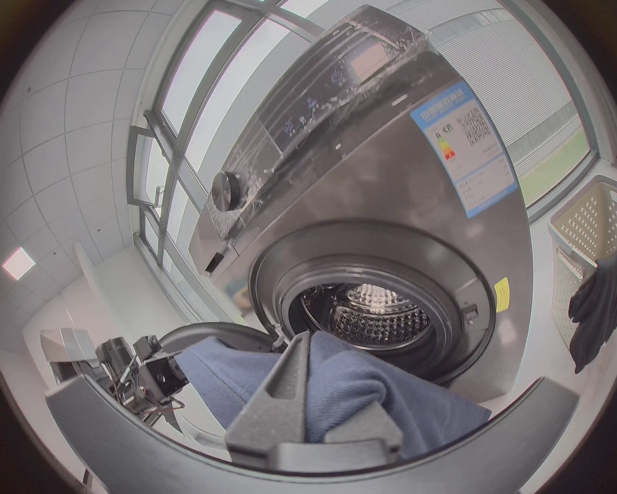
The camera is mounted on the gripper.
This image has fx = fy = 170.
Input: What is the distance between the camera and the spot at 448,181?
Output: about 119 mm
Input: What is the distance between the camera and the spot at 174,281?
Output: about 3042 mm
Input: What is the distance between the camera and the spot at 269,270?
Output: about 288 mm
Input: What is the distance between the camera and the spot at 395,103?
Output: about 107 mm
Input: What is the distance between the camera and the spot at 377,173?
Output: about 145 mm
Input: What is the distance between the camera and the spot at 161,181?
Output: about 1593 mm
Input: Tell me the distance from the viewpoint to the spot at 203,150.
Output: about 1221 mm
